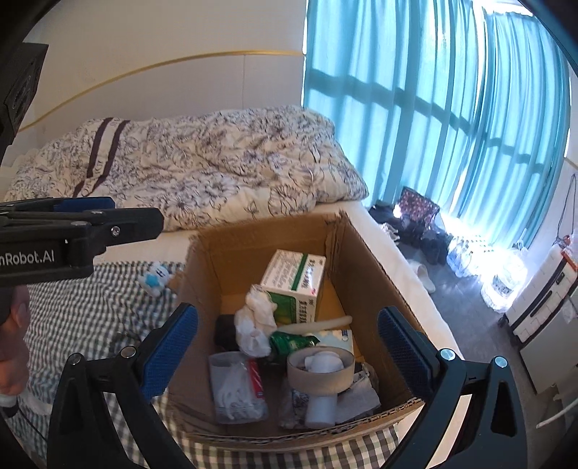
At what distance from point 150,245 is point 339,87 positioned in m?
1.31

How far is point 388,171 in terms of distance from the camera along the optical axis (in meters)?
1.55

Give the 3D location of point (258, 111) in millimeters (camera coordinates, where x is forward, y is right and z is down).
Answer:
(769, -119, -519)

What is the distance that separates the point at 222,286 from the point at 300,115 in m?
0.69

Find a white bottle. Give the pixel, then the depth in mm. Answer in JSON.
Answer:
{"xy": [321, 405], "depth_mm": 195}

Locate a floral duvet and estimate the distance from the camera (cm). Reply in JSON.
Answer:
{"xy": [217, 162], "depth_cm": 65.5}

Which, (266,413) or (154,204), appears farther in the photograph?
(154,204)

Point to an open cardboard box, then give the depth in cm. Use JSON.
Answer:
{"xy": [364, 253], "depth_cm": 27.3}

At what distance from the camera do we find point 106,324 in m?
0.31

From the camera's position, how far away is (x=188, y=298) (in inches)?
9.10

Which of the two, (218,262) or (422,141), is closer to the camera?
(218,262)

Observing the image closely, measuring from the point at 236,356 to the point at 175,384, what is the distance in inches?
3.88

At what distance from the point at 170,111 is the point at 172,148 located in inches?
20.03

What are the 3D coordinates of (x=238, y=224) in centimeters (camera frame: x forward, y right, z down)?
(30.7, -7.0, -2.5)

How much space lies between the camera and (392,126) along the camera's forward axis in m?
1.31

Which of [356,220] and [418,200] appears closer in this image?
[356,220]

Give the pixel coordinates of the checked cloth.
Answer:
(90, 299)

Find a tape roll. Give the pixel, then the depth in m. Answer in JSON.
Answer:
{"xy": [320, 371], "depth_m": 0.224}

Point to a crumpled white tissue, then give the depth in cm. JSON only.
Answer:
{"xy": [252, 324], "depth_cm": 25.3}

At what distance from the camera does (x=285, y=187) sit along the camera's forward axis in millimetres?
539

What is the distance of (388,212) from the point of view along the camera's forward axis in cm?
170.1

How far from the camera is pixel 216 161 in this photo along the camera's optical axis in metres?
0.66

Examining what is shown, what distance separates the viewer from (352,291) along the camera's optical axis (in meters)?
0.32
